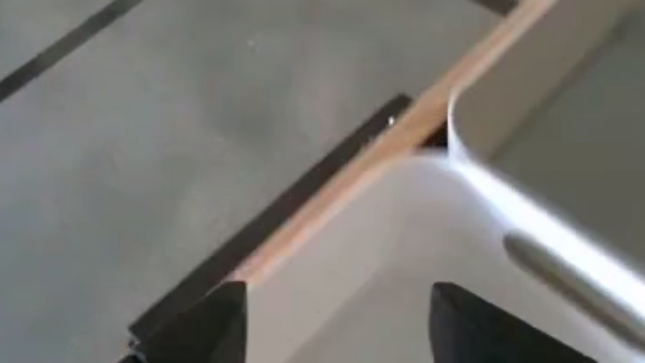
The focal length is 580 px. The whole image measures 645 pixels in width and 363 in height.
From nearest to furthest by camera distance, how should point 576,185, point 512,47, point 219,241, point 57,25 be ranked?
point 512,47 → point 576,185 → point 219,241 → point 57,25

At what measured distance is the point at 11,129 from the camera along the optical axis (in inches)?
56.71

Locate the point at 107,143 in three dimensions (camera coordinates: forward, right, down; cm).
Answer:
(138.9, -52.7, -9.2)

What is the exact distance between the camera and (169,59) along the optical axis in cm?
152.7

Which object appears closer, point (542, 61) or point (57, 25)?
point (542, 61)

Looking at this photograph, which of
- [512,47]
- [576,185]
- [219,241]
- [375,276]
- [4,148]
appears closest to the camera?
[512,47]

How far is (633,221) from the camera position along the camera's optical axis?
0.255m

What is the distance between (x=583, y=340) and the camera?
0.197 metres

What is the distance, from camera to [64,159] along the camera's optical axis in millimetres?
1371

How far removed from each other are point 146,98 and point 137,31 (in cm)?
26.1

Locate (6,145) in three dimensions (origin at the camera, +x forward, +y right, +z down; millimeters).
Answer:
(1411, -797, -91)

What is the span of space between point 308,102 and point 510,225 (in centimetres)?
123.8

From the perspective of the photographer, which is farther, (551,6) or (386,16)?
(386,16)

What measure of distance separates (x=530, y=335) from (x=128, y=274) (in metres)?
1.201

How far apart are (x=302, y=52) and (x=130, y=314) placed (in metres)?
0.776

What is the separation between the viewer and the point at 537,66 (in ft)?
0.825

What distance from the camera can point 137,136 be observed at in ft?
4.567

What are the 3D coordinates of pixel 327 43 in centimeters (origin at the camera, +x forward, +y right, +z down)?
(151.2, 1.1, -35.4)

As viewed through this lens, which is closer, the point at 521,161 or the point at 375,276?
the point at 375,276

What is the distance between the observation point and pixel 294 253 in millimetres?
179

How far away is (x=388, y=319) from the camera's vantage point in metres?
0.240

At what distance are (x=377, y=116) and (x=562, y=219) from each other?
1.206 meters

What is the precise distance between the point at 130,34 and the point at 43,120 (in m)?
0.341
